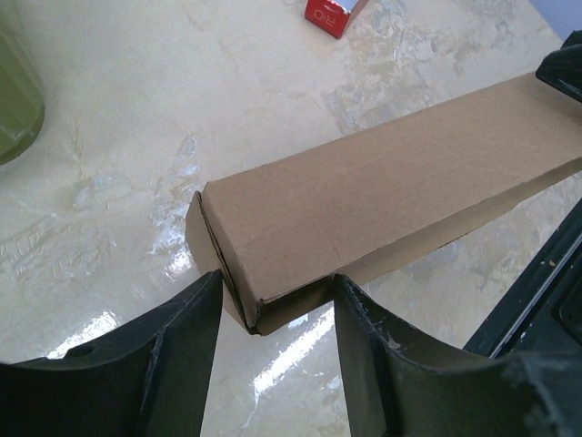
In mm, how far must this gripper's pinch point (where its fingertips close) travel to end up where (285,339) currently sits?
190

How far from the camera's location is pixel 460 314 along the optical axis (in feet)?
1.217

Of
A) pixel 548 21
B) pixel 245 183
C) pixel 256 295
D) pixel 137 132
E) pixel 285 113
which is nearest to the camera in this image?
pixel 256 295

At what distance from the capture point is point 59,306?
280mm

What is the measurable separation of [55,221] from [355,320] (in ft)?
0.956

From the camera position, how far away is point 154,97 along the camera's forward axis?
1.108 feet

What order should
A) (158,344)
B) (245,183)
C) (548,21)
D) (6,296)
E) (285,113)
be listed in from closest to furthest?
(158,344)
(245,183)
(6,296)
(285,113)
(548,21)

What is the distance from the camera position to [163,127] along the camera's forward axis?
334mm

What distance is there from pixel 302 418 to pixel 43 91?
353 mm

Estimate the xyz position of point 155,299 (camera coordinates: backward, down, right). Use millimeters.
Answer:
(-299, 66, -119)

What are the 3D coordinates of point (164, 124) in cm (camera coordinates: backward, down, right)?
(-33.5, -9.2, -12.6)

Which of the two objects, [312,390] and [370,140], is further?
[312,390]

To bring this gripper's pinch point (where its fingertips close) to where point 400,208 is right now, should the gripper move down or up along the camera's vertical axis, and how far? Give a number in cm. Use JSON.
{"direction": "up", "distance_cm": 3.0}

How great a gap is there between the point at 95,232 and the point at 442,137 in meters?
0.278

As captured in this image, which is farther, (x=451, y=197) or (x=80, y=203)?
(x=80, y=203)

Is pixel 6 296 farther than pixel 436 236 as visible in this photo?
Yes

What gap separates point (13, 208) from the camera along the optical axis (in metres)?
0.287

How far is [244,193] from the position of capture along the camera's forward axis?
0.478 ft

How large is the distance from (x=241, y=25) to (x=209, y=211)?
31.7 centimetres

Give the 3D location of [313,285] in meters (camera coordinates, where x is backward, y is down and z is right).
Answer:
(-0.135, 0.024, 0.006)

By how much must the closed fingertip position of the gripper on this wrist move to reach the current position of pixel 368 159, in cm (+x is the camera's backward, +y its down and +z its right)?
(-1.1, -5.2, 4.0)

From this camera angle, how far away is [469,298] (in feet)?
1.242

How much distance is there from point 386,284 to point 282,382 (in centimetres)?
13.7

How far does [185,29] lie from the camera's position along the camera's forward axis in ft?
1.190

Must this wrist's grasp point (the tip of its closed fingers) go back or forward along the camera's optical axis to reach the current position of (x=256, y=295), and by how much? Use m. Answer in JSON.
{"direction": "back", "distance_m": 0.026}

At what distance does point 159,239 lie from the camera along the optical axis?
1.019 ft
